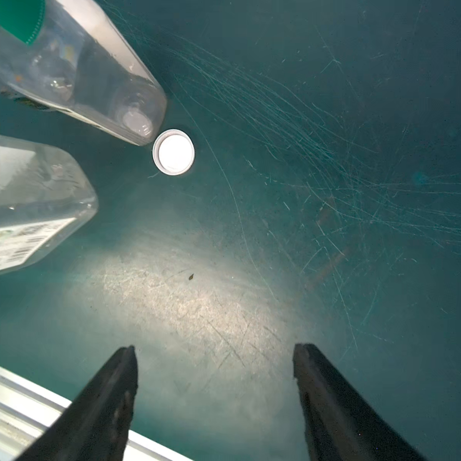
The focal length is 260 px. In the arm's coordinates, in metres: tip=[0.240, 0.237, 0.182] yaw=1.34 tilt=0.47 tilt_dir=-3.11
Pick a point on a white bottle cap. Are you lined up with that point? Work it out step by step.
White bottle cap: at (173, 146)
Where the gripper would land: (234, 268)
Error right in the picture: about -0.063 m
Error up in the picture: about 0.116 m
Picture right, in the arm's axes = (cos(yaw), sin(yaw)) = (cos(1.34), sin(1.34)) = (0.229, 0.973)
Picture up, in the arm's axes = (-sin(yaw), cos(yaw)) = (-0.973, 0.229)
Move = error right * picture right + error up * picture up = -0.063 * (0.229, 0.973) + 0.116 * (-0.973, 0.229) = (-0.127, -0.035) m
New position = tip + move = (0.240, 0.237) + (-0.127, -0.035) = (0.113, 0.202) m
Distance to move = sqrt((-0.127)^2 + (-0.035)^2) = 0.132 m
Lined up (within 0.02 m)? 0.132 >= 0.02, so no
